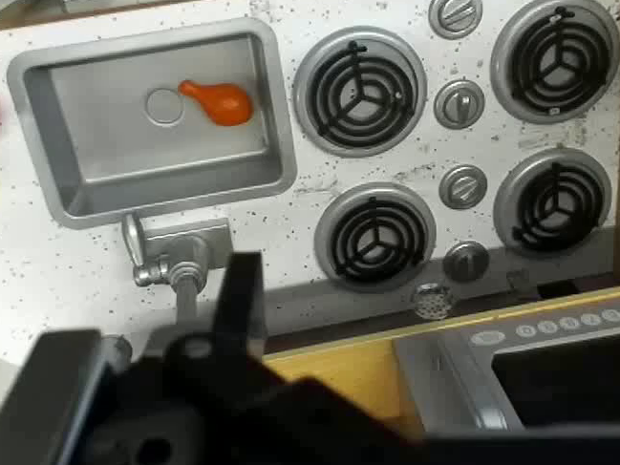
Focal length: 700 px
What's the range from the camera to pixel column 547, row 20?
[1] 67 millimetres
[2] 644 millimetres
[3] 142 millimetres
[4] 303 millimetres
=> [2] 644 millimetres
Estimate how far from the lens pixel column 354, row 33 is.
[1] 1218 millimetres
[2] 635 millimetres
=> [2] 635 millimetres
If you stretched a string from pixel column 597, row 63 straight to pixel column 157, row 253, how long would it be?
[1] 142 millimetres
[2] 260 millimetres
[3] 476 millimetres
[4] 871 millimetres
=> [3] 476 millimetres
From where this photo was taken, how far away is pixel column 157, row 253?
[1] 717 millimetres
[2] 1268 millimetres
=> [1] 717 millimetres
Say the depth of pixel column 597, row 63.
[1] 2337 millimetres
[2] 1249 millimetres
[3] 667 millimetres
=> [3] 667 millimetres
